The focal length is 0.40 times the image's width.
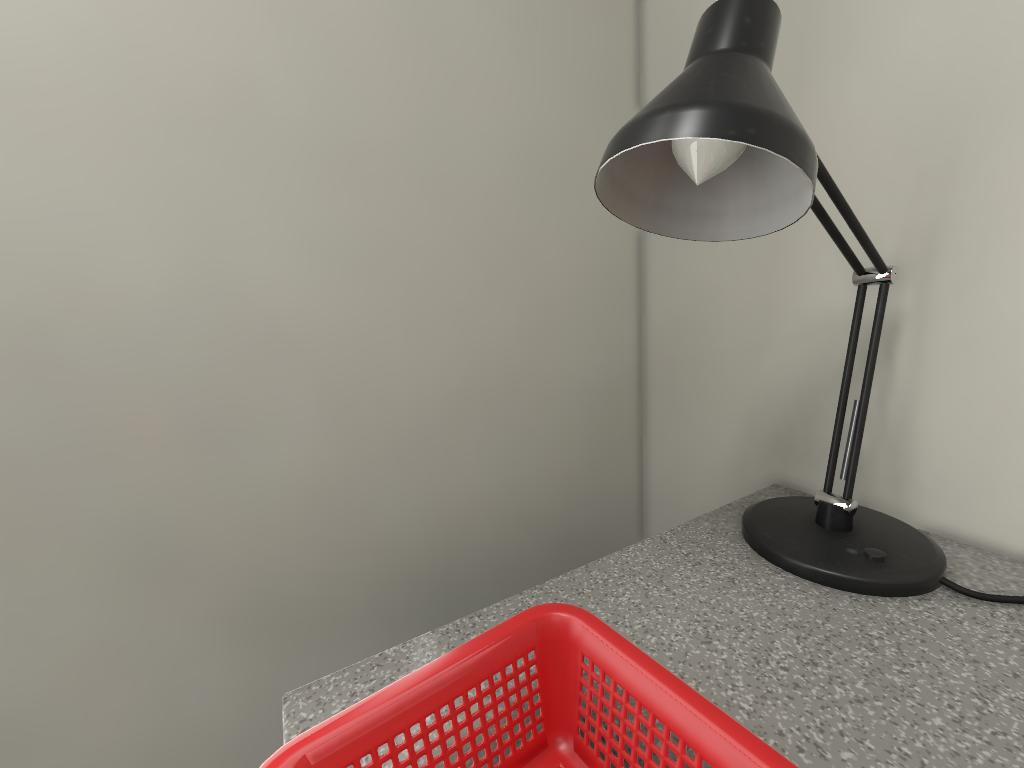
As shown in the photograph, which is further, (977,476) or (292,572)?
(292,572)

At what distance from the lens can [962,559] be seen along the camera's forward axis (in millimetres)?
416

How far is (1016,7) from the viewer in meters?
0.368

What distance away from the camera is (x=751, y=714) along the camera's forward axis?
277mm

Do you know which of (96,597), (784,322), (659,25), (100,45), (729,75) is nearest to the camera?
(729,75)

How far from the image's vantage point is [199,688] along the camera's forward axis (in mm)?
509

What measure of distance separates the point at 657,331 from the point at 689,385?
0.363ft

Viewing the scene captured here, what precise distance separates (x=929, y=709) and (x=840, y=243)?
36.3cm

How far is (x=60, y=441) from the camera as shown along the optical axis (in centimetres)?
42.4

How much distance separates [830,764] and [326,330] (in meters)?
0.571

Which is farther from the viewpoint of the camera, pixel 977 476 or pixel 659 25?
pixel 659 25

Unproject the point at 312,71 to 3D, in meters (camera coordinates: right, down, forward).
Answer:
(-0.226, -0.353, 0.488)

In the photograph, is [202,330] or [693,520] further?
[693,520]

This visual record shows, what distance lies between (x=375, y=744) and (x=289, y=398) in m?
0.400

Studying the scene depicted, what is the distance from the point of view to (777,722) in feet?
0.888

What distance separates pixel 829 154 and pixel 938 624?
0.483 meters

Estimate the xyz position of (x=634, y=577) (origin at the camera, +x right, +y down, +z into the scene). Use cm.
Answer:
(11.9, 18.8, 42.0)

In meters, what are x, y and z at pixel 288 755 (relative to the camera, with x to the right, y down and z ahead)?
(-0.100, 0.166, 0.193)

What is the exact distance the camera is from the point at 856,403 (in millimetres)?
443

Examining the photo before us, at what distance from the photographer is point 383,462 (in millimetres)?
584

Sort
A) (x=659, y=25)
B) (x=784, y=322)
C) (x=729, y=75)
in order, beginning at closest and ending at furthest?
(x=729, y=75) → (x=784, y=322) → (x=659, y=25)

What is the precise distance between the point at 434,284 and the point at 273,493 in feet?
1.087

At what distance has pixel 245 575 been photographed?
0.519m
